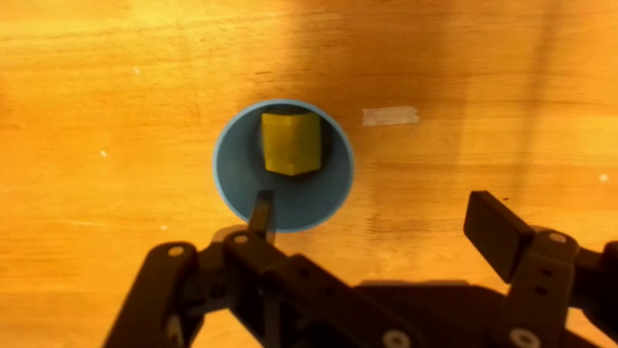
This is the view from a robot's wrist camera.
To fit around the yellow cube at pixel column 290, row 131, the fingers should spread 4.1 cm.
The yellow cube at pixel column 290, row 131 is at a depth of 24.2 cm.
